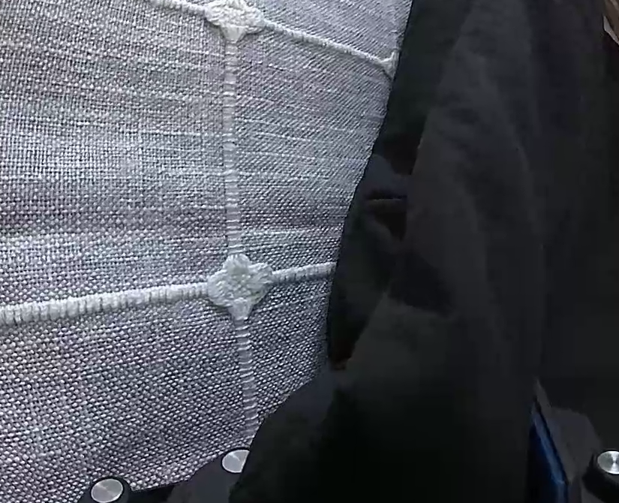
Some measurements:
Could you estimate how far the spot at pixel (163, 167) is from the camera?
102 millimeters.
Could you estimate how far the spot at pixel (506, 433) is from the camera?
80 millimeters.
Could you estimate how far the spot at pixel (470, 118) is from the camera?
119 millimeters.
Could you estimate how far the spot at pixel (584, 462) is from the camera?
71 millimeters.
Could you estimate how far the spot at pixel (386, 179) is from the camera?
137 millimeters.
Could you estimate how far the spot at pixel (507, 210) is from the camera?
106 millimeters.
